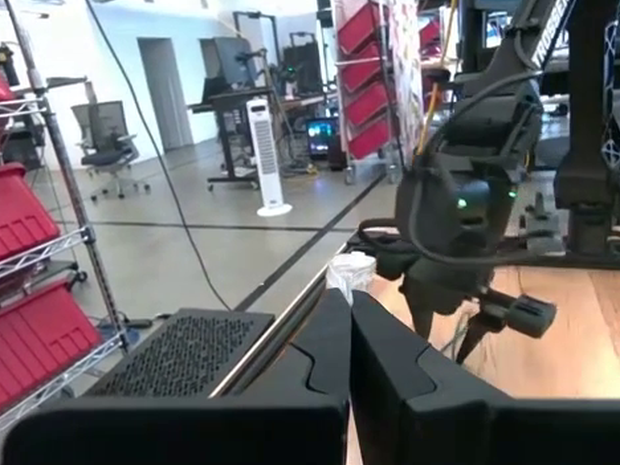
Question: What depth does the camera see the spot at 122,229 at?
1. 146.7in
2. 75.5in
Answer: 1

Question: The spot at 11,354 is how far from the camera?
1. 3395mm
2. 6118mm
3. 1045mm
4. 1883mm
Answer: 3

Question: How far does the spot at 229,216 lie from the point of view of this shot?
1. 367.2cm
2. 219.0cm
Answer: 1

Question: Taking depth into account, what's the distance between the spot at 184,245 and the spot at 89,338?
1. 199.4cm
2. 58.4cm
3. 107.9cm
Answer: 1

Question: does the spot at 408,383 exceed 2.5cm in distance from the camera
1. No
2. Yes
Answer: 2

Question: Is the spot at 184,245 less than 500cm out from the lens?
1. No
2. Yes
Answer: 2

